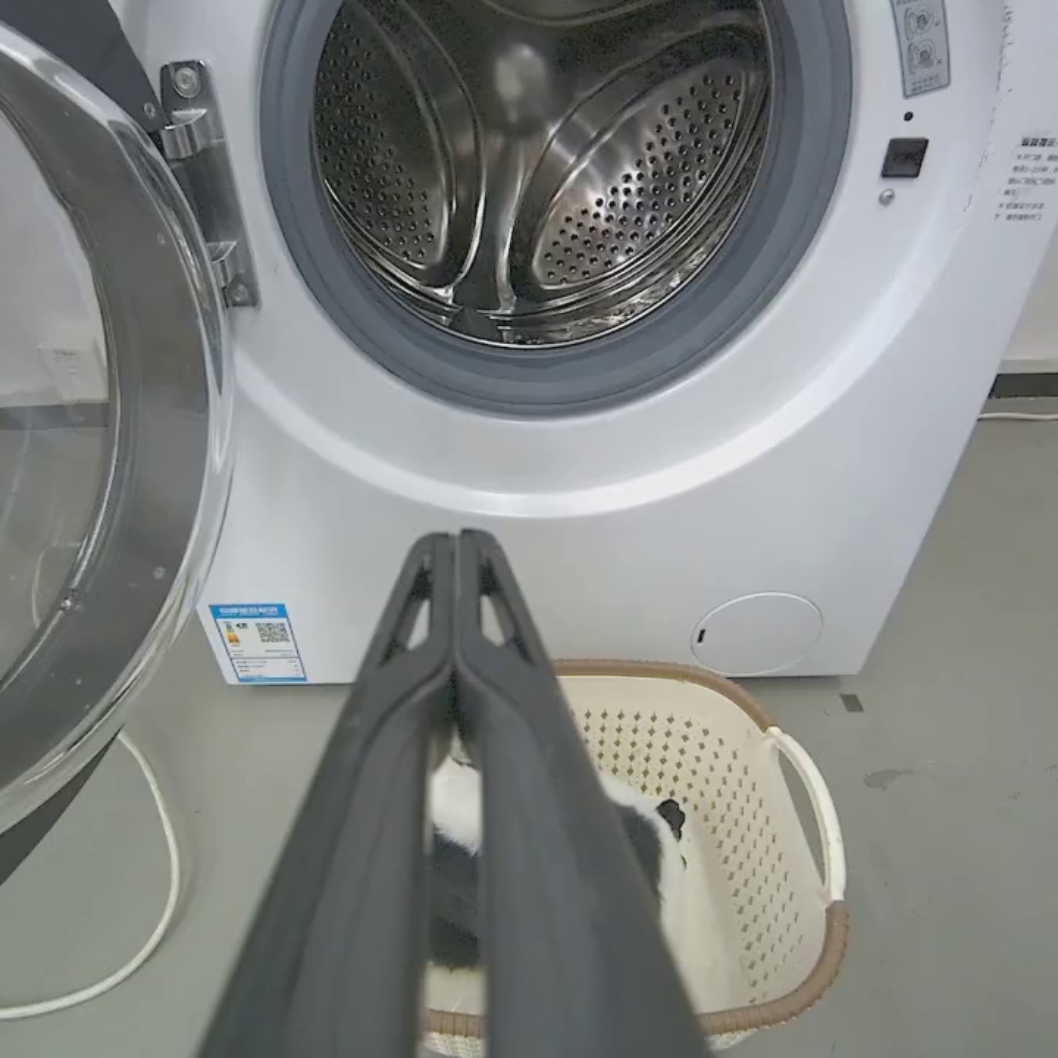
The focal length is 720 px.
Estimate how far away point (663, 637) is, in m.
0.63
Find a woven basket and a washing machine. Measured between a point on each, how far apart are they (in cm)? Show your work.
Woven basket: at (686, 739), depth ≈ 54.7 cm
Washing machine: at (647, 229), depth ≈ 48.0 cm
Gap in the image plane ≈ 36.8 cm
Depth gap = 54.7 - 48.0 = 6.7 cm
Total distance = √(gap in the image plane² + depth gap²) = √(36.8² + 6.7²) = 37.4 cm
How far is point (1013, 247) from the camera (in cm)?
41.4
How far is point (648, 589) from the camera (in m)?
0.60
